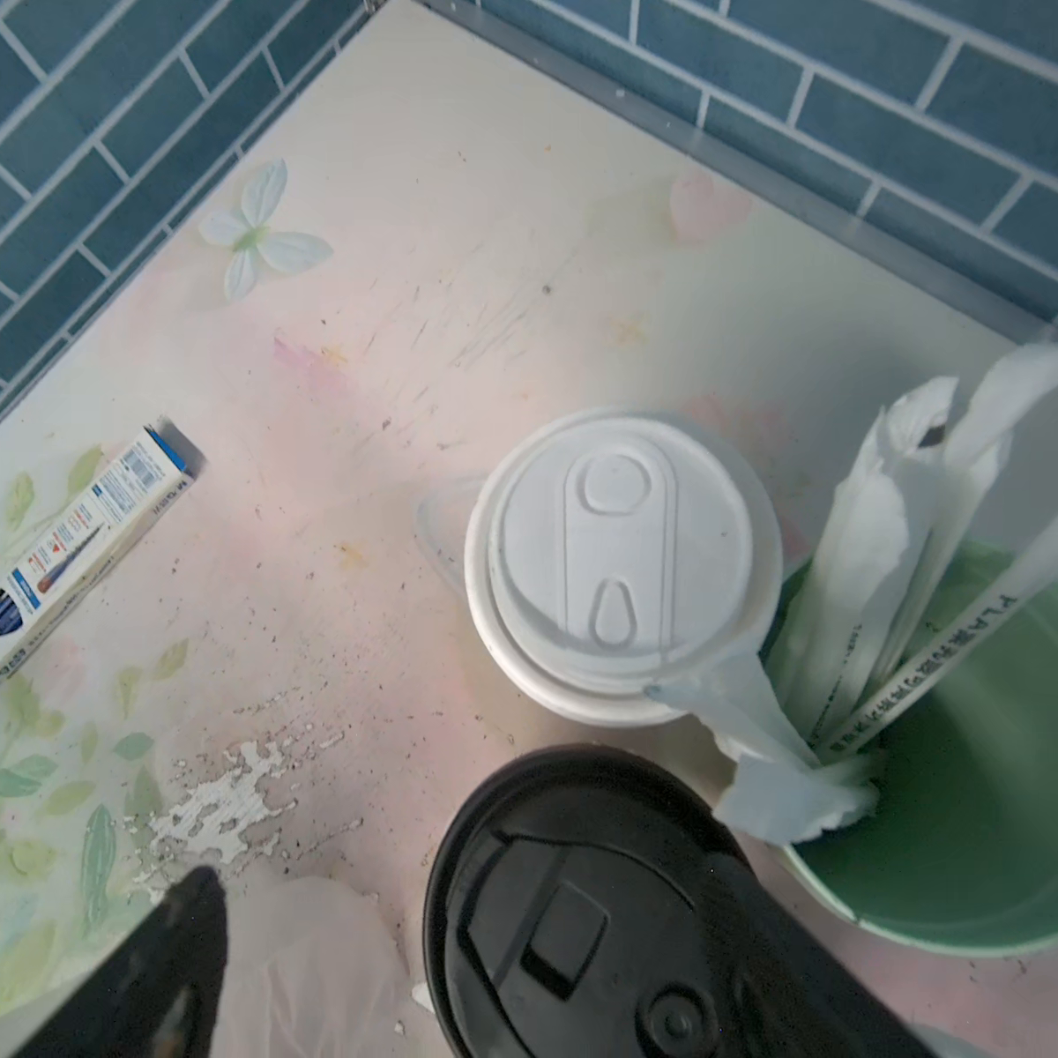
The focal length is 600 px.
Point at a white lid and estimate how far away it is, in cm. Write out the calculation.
Location: (623, 541)
Edges: (500, 613), (737, 486)
Span in pixels = √((737 − 500)² + (613 − 486)²) = 269 px
Actual span ≈ 7.3 cm
Distance = focal length × actual span ÷ span in pixels = 600 × 7.3 ÷ 269 = 16.3 cm
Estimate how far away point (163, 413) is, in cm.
43.6
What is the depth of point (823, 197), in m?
0.388
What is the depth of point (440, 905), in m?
0.156
